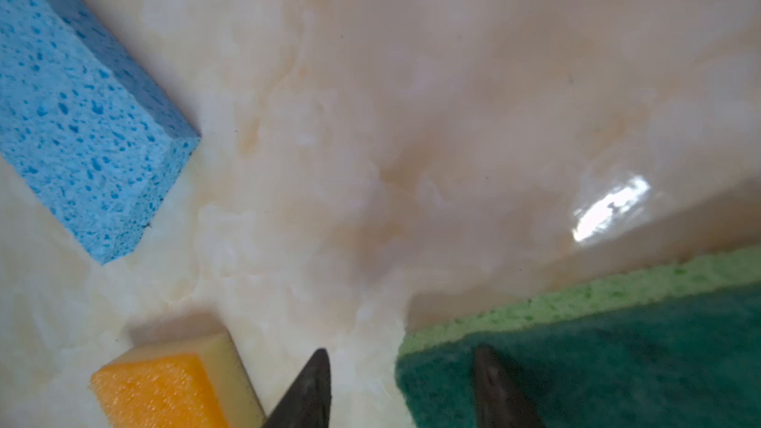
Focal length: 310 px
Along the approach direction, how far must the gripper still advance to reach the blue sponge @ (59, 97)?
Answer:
Around 5.5 cm
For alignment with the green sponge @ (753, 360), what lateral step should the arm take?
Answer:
8.1 cm to the right
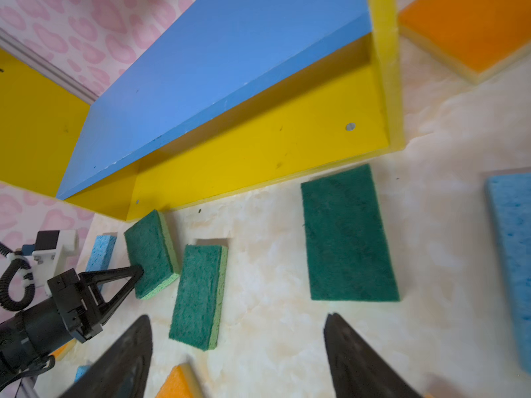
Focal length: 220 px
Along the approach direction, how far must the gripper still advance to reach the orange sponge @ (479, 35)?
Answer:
Around 17.2 cm
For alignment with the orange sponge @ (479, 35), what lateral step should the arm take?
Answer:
21.5 cm to the right
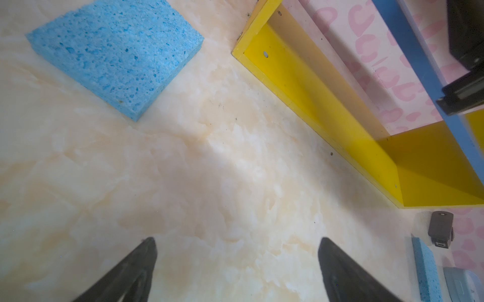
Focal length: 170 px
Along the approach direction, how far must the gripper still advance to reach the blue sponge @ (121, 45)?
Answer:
Around 9.9 cm
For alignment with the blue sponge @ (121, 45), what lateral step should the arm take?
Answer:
9.1 cm to the left
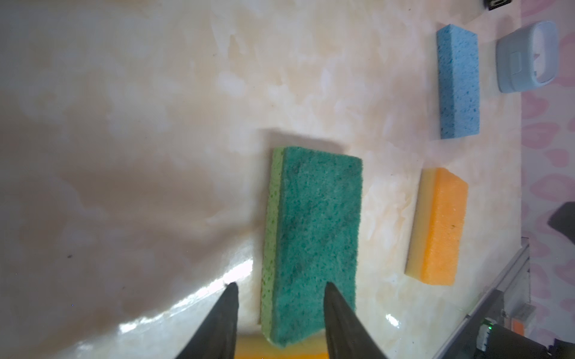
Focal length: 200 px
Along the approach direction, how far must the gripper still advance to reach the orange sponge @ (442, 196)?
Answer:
Around 12.1 cm
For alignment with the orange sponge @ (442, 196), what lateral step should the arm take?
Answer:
17.6 cm to the right
